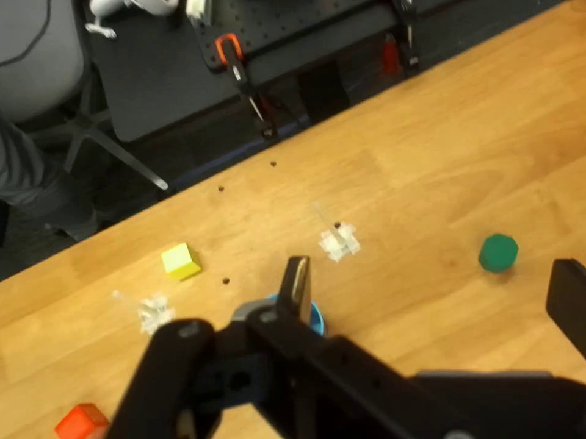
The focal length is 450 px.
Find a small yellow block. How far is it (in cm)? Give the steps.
Pixel: (180, 261)
Edge pixels: (165, 270), (195, 255)
Size in the image = √((195 − 165)² + (270 − 255)²) = 34 px
Physical size ≈ 4.1 cm
Depth = focal length × physical size ÷ size in the image = 450 × 4.1 ÷ 34 = 54.3 cm
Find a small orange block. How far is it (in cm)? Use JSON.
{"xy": [86, 419], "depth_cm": 50.7}
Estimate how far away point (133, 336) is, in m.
0.564
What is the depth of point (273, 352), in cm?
10.4
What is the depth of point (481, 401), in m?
0.088
